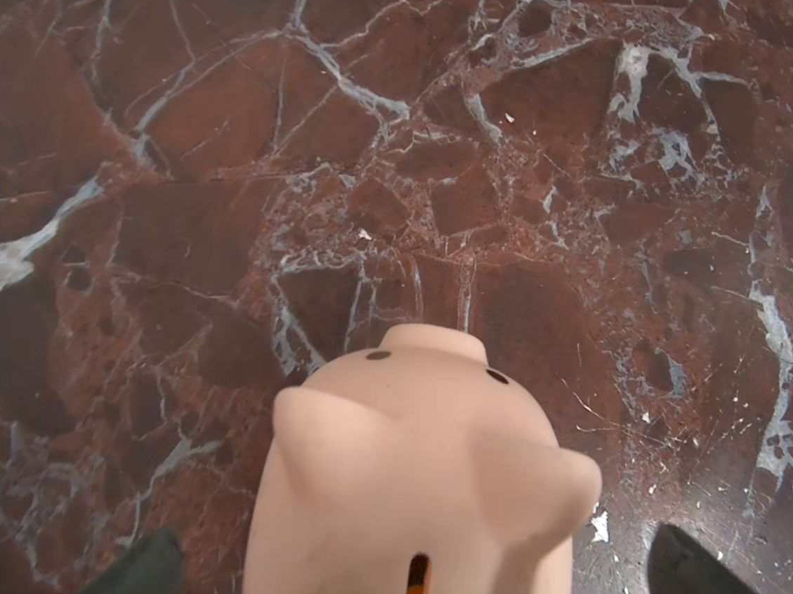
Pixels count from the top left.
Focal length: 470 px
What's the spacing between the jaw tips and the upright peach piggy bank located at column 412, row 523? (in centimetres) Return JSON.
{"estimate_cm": 1.5}
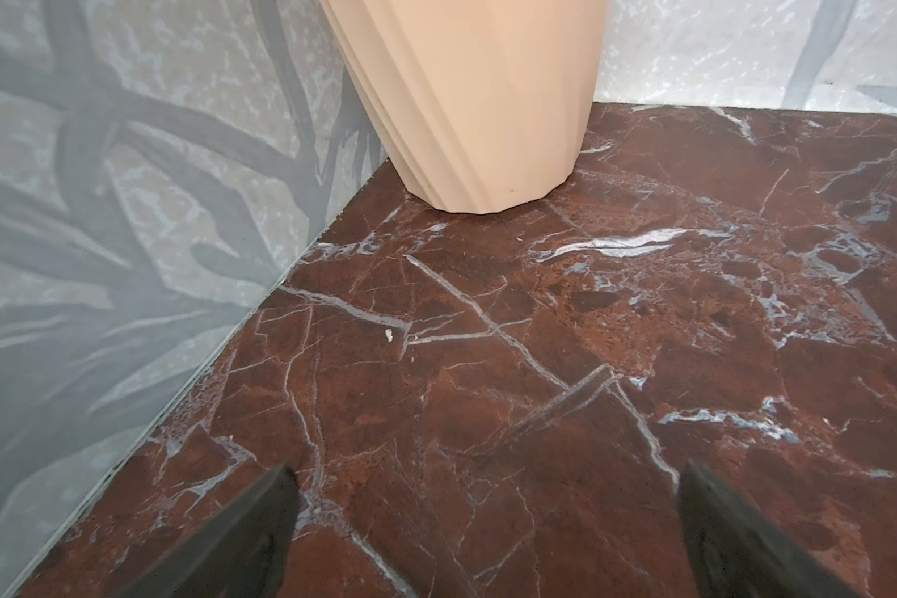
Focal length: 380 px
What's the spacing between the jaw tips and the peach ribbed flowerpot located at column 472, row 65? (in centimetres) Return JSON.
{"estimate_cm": 17.8}
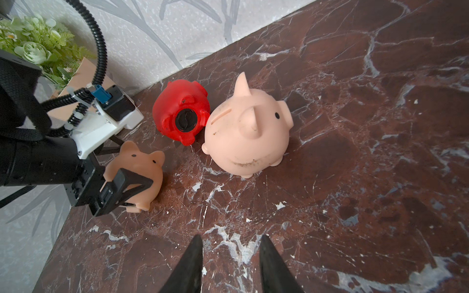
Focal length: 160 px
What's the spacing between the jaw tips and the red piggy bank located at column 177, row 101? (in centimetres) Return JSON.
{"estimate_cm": 25.2}
